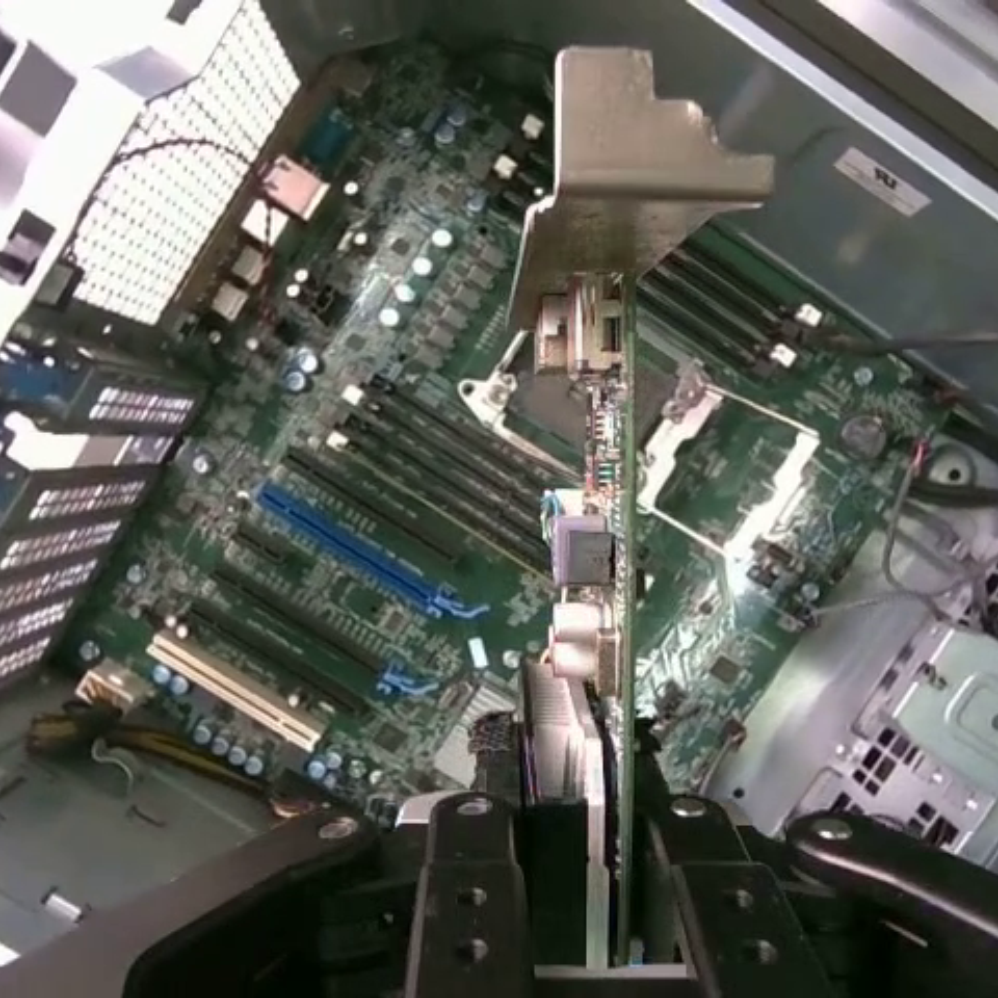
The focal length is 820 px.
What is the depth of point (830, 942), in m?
0.096
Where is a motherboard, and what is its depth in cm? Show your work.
Pixel: (333, 591)
Endpoints: (203, 314), (773, 673)
Apparent size = √((773 − 203)² + (673 − 314)²) = 674 px
Actual size ≈ 30.3 cm
Depth = focal length × actual size ÷ apparent size = 820 × 30.3 ÷ 674 = 36.9 cm
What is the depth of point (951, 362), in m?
0.349
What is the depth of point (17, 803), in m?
0.287
